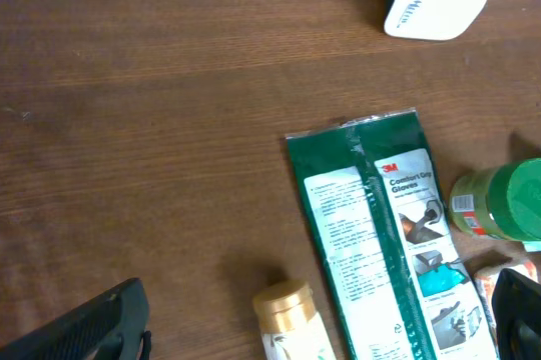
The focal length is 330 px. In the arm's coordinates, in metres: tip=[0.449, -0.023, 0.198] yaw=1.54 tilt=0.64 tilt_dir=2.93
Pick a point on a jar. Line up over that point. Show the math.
Jar: pixel (521, 200)
Going straight down, the gripper lands at: (278, 255)
Offset right in the picture ≈ 0.182 m
Offset up in the picture ≈ 0.047 m
Picture right, in the arm's axes = (cos(yaw), sin(yaw)) = (cos(1.54), sin(1.54)) = (0.031, 1.000)
Picture up, in the arm's axes = (-sin(yaw), cos(yaw)) = (-1.000, 0.031)
Move = offset right * picture right + offset up * picture up = 0.182 * (0.031, 1.000) + 0.047 * (-1.000, 0.031) = (-0.041, 0.183) m
Goal = tip + move = (0.449, -0.023) + (-0.041, 0.183) = (0.408, 0.160) m
Distance to move = sqrt((-0.041)^2 + 0.183^2) = 0.188 m
Lined up before the move (within 0.02 m)? 0.188 >= 0.02, so no
